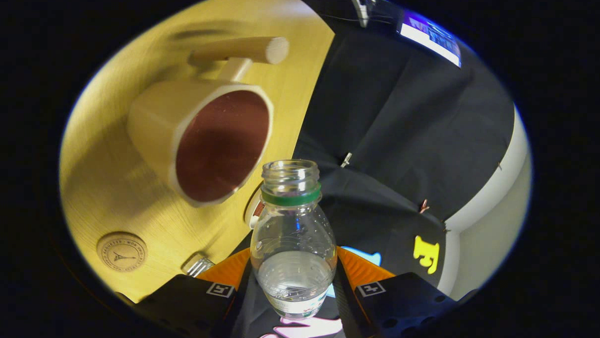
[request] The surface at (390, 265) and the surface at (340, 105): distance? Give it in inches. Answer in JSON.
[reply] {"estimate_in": 41.9}
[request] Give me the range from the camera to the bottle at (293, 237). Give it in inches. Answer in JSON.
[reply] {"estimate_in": 3.6}
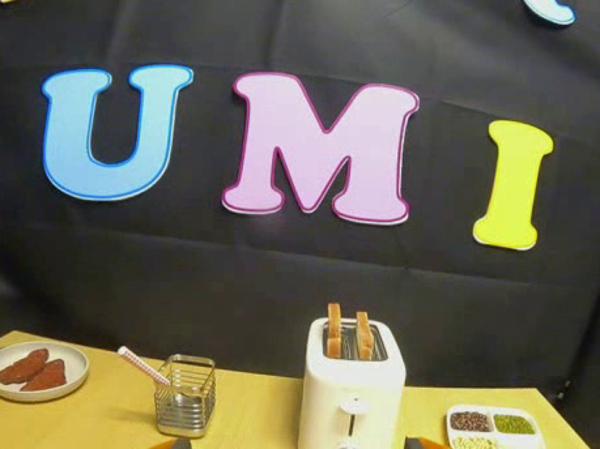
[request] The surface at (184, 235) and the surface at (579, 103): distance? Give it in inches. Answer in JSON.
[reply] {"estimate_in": 36.5}
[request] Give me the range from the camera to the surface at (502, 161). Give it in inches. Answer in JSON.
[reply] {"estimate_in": 31.5}
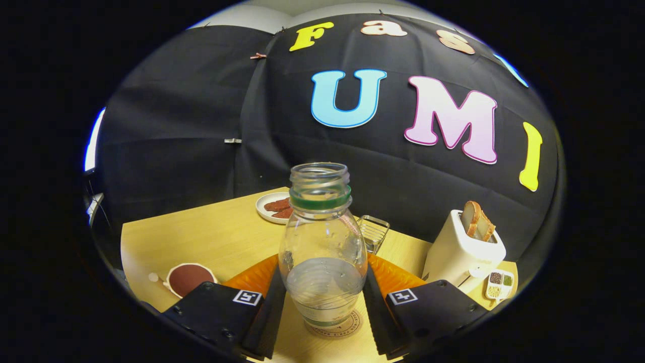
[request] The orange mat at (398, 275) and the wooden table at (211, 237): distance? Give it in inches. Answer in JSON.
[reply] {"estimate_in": 16.9}
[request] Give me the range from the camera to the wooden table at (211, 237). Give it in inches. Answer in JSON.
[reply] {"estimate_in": 13.1}
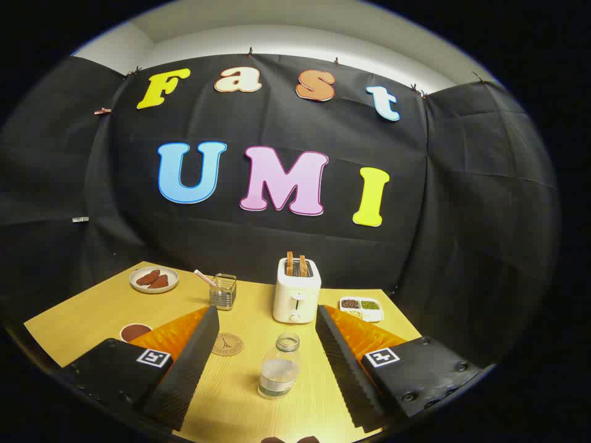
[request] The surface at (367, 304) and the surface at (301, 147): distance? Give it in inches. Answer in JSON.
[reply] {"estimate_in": 29.7}
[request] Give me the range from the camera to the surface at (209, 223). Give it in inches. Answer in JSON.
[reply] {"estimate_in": 30.7}
